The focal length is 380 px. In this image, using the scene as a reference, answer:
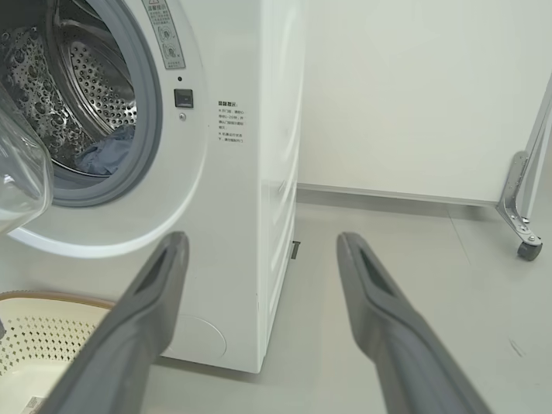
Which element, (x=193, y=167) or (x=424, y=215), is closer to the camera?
(x=193, y=167)

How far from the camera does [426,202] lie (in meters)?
1.181

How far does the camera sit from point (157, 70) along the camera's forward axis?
1.307 ft

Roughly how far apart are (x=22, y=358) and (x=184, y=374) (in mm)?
262

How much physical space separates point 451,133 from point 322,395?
71.0cm

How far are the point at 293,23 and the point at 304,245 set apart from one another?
0.560 m

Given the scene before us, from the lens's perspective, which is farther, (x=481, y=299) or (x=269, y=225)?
(x=481, y=299)

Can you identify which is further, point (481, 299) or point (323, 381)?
point (481, 299)

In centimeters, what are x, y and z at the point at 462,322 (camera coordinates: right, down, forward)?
(35.1, 21.9, 75.5)

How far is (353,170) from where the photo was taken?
1.076 metres

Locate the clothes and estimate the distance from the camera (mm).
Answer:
[109, 155], 567 mm

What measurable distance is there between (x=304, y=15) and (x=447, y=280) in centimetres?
61.9

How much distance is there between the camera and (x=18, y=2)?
1.837ft

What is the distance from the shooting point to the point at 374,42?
0.927 metres

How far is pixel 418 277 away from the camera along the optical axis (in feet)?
2.848

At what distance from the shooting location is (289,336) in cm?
69.7

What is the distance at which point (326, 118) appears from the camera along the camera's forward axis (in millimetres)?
1019

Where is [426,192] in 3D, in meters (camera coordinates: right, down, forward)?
(0.402, -0.039, 1.075)
